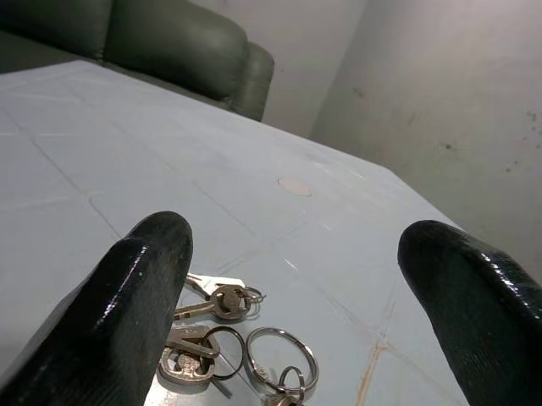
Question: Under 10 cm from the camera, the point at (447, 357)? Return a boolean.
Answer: True

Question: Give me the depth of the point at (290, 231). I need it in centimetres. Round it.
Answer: The point at (290, 231) appears at a camera distance of 34 cm.

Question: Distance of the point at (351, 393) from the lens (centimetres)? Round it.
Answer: The point at (351, 393) is at a depth of 18 cm.

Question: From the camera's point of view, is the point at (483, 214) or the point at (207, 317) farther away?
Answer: Ranking the point at (207, 317) and the point at (483, 214) by depth, the farther comes out as the point at (483, 214).

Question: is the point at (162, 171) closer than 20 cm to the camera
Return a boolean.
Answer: False

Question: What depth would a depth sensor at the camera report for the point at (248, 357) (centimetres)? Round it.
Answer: The distance from the camera to the point at (248, 357) is 18 cm.

